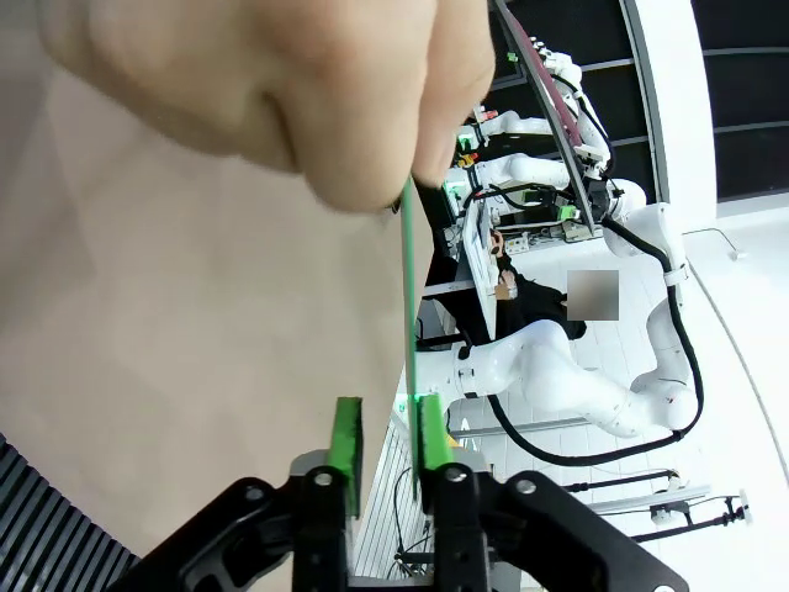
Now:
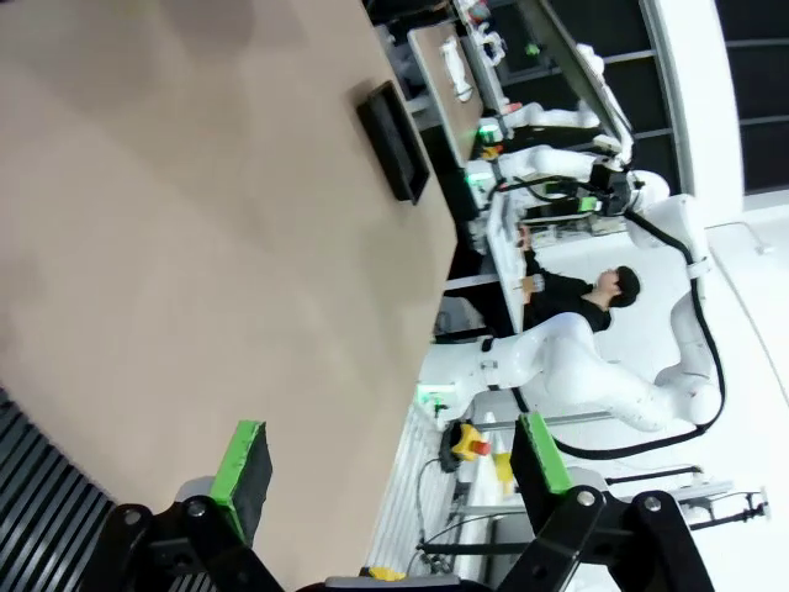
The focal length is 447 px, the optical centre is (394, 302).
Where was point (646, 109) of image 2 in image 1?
[624, 116]
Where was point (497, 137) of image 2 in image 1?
[473, 145]
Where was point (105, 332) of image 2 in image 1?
[84, 346]
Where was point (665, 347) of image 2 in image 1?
[641, 353]
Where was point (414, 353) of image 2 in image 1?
[393, 363]
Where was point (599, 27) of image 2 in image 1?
[578, 37]
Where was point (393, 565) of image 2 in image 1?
[373, 574]
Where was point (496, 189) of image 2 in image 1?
[472, 196]
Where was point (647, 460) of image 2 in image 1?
[624, 466]
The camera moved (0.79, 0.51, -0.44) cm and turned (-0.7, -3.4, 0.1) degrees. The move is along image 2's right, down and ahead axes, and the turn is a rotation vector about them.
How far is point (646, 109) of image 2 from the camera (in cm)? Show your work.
Same point in image 1: (624, 116)
Lens distortion: too large to triangulate
Depth ≈ 299.4 cm
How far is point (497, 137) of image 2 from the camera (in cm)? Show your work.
Same point in image 1: (473, 145)
Lens distortion: too large to triangulate
Depth ≈ 241.8 cm
